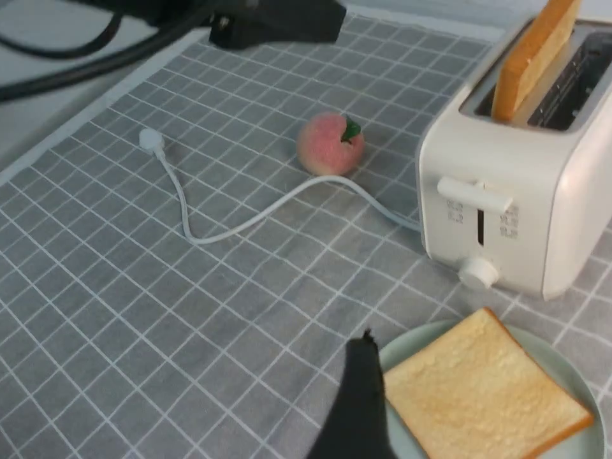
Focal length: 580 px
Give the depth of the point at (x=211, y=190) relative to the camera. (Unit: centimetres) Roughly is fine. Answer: 75
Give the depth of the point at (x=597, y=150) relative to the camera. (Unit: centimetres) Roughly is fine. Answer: 42
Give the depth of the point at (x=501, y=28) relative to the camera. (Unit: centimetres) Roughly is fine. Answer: 82
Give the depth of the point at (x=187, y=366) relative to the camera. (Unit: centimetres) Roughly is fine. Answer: 57
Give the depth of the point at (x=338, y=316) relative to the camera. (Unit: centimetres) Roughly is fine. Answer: 56
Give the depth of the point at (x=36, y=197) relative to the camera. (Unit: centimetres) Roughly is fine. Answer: 84
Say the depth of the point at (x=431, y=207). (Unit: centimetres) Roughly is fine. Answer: 49
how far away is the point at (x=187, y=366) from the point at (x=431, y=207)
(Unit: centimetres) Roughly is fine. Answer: 28
